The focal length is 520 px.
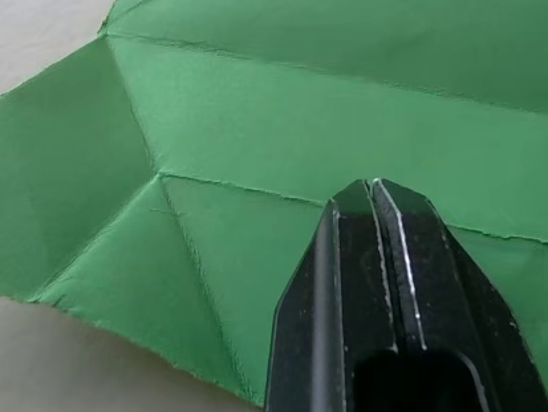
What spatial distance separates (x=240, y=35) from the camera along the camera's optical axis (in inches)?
5.12

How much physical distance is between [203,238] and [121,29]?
0.07 metres

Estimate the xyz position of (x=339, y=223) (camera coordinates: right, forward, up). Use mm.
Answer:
(10, 83, -3)

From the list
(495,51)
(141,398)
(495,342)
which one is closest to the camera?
(495,342)

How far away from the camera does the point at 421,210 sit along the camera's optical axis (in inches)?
3.19

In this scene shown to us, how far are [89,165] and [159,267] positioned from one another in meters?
0.03

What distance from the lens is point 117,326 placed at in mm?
92

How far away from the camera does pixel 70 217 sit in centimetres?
10.4

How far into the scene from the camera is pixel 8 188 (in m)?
0.10

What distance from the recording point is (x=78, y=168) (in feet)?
0.36

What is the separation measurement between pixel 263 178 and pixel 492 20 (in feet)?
0.23

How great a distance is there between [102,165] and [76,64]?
0.108ft

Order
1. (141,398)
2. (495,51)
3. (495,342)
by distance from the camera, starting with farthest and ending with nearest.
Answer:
(495,51), (141,398), (495,342)

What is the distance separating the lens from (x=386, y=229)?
0.08 m

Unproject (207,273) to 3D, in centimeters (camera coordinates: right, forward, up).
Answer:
(-1.2, 9.8, -1.2)

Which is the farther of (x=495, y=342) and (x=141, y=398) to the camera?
(x=141, y=398)

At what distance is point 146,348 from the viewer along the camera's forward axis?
9.2cm

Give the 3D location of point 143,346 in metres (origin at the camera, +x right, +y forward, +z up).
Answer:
(-0.021, 0.092, -0.023)

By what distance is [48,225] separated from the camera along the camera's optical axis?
0.333 feet

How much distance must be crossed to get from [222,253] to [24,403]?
4.1 cm

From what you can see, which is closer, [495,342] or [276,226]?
[495,342]

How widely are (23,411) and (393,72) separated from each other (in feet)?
0.33
